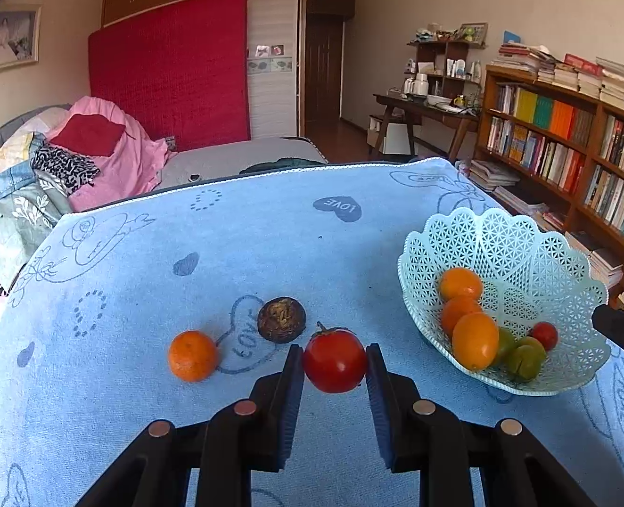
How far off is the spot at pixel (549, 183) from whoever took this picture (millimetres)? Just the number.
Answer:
1075
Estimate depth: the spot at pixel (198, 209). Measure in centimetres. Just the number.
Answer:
41.2
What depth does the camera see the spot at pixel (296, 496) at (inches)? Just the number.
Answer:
5.2
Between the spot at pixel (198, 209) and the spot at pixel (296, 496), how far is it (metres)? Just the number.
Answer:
0.388
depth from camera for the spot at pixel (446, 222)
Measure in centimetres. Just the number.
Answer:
28.0
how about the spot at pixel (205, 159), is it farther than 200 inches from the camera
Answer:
No
